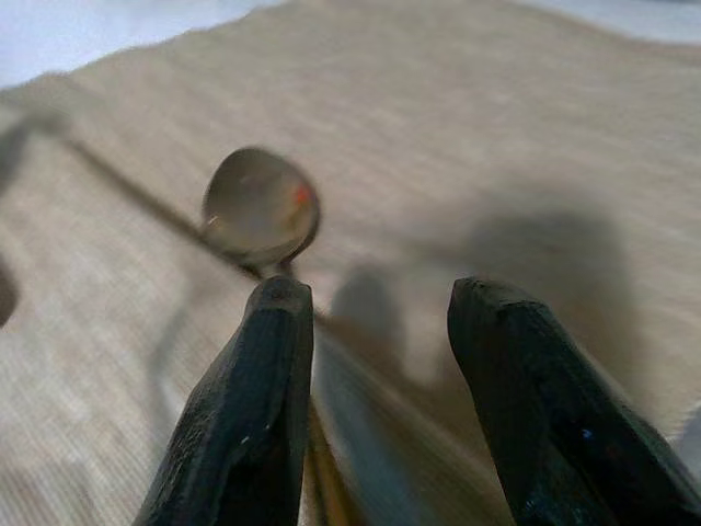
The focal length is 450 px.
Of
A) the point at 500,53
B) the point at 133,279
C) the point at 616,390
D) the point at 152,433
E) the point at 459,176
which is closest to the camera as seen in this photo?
the point at 616,390

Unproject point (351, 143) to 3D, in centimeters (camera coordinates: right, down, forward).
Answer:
(0.1, -5.2, 20.1)

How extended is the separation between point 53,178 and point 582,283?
212mm

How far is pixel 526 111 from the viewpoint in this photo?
0.215 metres

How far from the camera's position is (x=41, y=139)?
0.207m

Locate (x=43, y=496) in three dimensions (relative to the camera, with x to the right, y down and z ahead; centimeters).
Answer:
(-7.4, 5.8, 10.6)

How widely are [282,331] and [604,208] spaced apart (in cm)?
14.6

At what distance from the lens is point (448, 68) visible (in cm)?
24.9

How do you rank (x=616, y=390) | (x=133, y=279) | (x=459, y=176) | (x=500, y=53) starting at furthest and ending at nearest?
(x=500, y=53), (x=459, y=176), (x=133, y=279), (x=616, y=390)

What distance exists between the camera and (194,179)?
0.603 ft

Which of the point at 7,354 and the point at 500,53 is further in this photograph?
the point at 500,53

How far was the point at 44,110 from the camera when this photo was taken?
0.225 metres

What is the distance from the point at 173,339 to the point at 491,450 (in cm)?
9.4

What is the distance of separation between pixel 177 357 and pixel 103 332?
28 millimetres

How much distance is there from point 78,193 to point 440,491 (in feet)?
0.573

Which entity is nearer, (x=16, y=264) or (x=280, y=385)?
(x=280, y=385)

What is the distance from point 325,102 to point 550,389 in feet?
0.646

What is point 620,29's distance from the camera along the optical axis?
27.8 centimetres

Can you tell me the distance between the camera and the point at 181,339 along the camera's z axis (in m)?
0.131

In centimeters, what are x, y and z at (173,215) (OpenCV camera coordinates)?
(-6.7, -1.6, 16.8)

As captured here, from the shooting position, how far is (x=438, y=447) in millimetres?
108

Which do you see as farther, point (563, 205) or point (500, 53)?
point (500, 53)

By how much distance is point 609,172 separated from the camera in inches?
7.06
